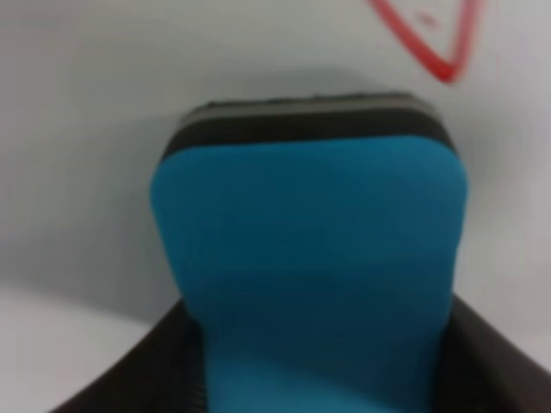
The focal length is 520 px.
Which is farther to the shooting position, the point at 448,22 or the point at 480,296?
the point at 480,296

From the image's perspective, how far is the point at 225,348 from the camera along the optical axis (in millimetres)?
102

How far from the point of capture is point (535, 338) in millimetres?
135

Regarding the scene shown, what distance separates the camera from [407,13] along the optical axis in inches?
3.59

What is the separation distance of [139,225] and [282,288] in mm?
40

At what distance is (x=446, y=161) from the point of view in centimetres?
8.3

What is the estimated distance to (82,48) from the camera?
0.10 meters

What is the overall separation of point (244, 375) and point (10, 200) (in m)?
0.06

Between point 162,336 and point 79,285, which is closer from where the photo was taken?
point 162,336

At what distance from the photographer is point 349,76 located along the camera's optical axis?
97 mm

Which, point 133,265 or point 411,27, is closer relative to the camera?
point 411,27

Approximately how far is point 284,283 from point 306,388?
2.7 cm

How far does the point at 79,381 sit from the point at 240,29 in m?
0.11

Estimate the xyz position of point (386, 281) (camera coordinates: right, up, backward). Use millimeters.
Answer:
(19, -13, -94)

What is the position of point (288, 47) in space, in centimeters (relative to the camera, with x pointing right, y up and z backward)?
(0.2, 2.9, -9.4)

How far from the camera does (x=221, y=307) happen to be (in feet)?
0.32

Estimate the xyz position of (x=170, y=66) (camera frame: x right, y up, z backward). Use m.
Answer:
(-0.020, 0.026, -0.097)

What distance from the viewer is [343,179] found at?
8.4 cm

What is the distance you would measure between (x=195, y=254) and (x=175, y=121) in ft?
0.09

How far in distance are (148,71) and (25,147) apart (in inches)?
1.23

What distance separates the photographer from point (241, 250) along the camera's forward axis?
3.59 inches
